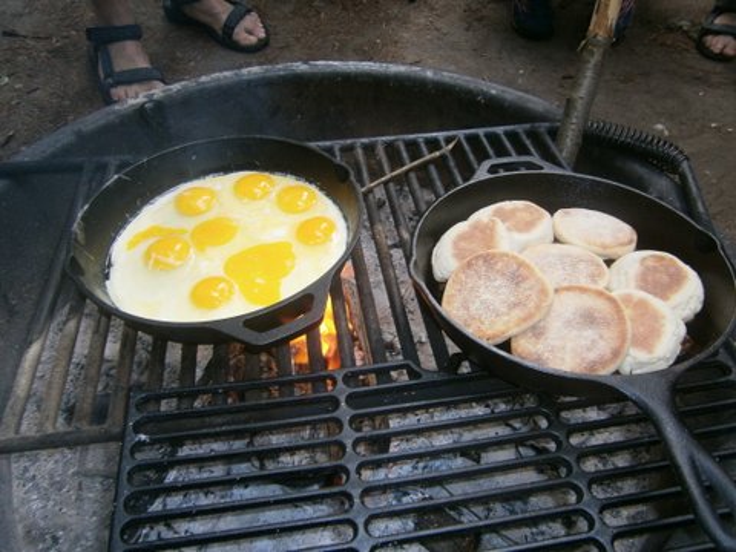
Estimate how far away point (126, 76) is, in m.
0.997
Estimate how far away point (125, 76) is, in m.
0.997
